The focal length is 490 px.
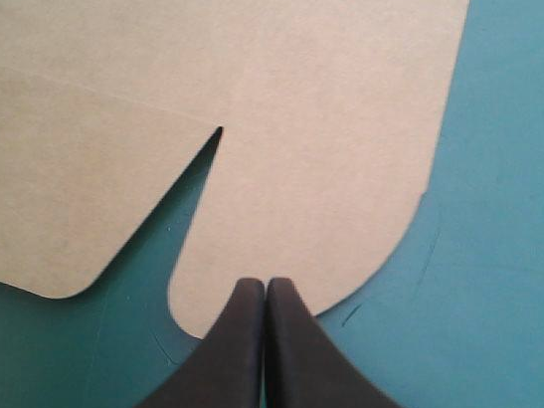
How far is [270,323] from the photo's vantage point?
9.9cm

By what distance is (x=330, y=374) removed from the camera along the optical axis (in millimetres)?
79

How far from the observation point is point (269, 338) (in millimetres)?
100

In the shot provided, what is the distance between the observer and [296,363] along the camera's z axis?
0.271 feet

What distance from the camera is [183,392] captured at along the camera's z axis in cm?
7.3

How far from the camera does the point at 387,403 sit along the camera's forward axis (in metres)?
0.07

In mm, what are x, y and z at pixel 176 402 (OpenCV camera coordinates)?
(-13, 28, 70)

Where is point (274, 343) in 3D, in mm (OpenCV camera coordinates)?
(1, 26, 92)

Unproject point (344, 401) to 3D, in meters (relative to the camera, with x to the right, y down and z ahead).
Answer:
(0.010, 0.028, 0.072)

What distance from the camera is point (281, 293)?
0.356ft

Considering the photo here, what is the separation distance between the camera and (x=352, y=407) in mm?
70

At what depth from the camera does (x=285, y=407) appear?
70mm
